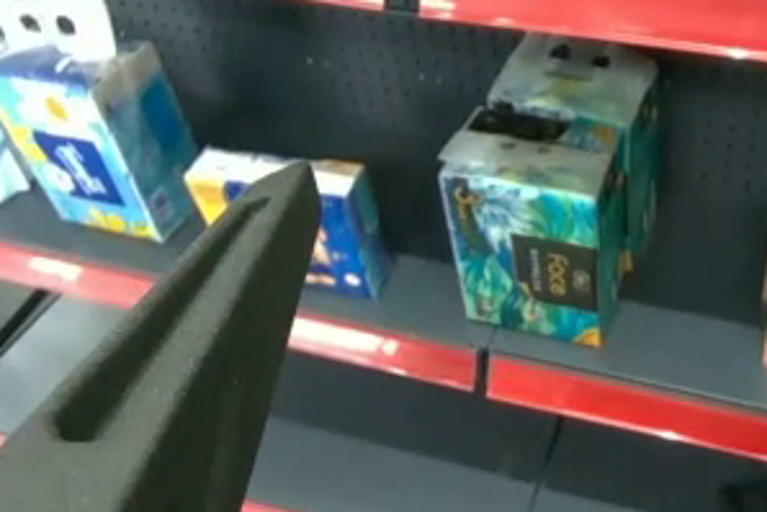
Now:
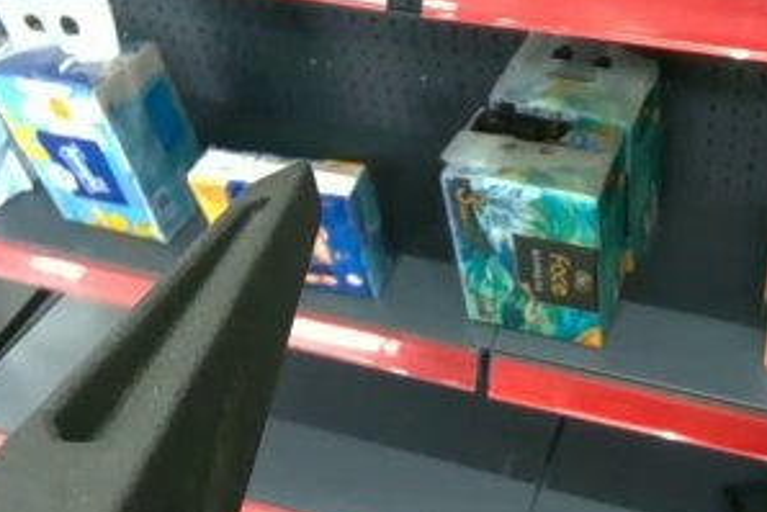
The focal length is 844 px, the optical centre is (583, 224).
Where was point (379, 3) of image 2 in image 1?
[376, 3]
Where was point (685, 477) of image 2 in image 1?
[684, 476]
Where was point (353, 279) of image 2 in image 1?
[352, 279]
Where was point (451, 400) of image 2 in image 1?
[449, 399]
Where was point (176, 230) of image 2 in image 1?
[173, 230]
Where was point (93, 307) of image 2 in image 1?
[92, 307]
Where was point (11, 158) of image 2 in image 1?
[8, 158]
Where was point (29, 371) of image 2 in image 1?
[28, 372]
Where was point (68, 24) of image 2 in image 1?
[64, 24]
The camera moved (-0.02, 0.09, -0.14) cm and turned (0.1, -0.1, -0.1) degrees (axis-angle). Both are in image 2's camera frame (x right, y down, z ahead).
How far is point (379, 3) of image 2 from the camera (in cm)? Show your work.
Same point in image 1: (376, 3)
Lens distortion: small
With the camera's turn undone = (376, 3) rotated by (-0.1, 0.1, 0.1) degrees = (378, 4)
Parallax in x = 378 - 379 = -1 px, too small to triangulate
Estimated depth ≈ 52.0 cm
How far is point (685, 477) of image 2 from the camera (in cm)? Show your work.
Same point in image 1: (684, 476)
Lens distortion: small
With the camera's turn undone = (684, 476) rotated by (-0.1, 0.1, 0.1) degrees = (685, 478)
Parallax in y = 478 - 477 = 1 px, too small to triangulate
Estimated depth ≈ 103.1 cm
